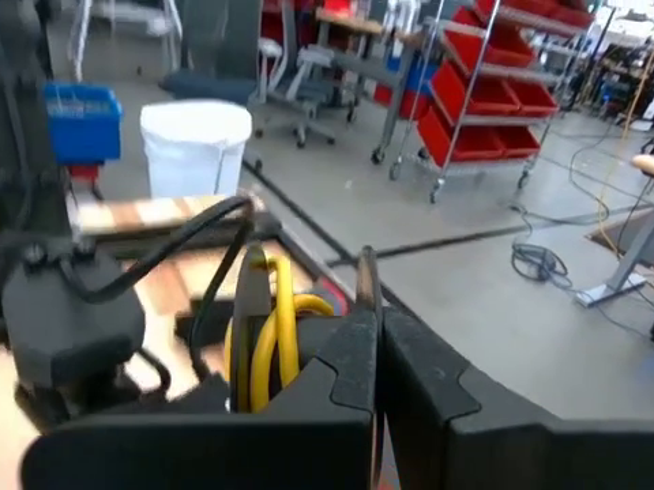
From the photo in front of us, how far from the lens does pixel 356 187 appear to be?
305.1cm

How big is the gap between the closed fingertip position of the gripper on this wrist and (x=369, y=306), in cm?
0.4

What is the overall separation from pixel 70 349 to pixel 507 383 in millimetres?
1722

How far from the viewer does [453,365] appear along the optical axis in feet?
0.238

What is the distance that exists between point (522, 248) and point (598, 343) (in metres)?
0.801

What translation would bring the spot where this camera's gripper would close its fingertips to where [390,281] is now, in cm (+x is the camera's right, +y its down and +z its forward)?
(29.3, 15.4, 200.6)

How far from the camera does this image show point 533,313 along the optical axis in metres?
2.098

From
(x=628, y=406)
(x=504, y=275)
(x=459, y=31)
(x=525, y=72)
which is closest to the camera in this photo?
(x=628, y=406)

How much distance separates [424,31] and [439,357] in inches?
133.88

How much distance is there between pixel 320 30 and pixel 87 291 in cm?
384.7

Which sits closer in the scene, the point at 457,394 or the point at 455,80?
the point at 457,394

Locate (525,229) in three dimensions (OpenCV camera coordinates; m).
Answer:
(1.350, -0.107, 2.963)

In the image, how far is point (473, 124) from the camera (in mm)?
3091

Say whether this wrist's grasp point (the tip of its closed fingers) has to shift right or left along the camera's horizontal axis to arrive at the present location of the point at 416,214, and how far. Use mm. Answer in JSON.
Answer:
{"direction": "right", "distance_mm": 563}

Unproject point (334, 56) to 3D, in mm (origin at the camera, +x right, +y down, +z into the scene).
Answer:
(61, -1482, 3455)

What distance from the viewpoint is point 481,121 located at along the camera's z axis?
9.745ft

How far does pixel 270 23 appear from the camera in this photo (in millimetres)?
3508

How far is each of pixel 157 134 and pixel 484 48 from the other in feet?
6.705

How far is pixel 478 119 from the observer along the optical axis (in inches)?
115.75

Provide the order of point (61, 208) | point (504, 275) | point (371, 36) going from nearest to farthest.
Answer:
point (61, 208) < point (504, 275) < point (371, 36)

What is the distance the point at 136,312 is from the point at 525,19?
10.275ft

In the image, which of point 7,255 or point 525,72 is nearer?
point 7,255

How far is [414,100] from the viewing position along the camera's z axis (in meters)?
3.266

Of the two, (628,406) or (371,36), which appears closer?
(628,406)

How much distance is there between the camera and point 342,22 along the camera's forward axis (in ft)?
11.268

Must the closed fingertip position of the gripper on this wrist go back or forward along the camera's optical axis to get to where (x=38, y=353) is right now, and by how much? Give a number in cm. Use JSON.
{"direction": "forward", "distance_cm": 10.1}

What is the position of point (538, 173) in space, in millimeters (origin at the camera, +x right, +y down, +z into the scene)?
(2025, -684, 4153)
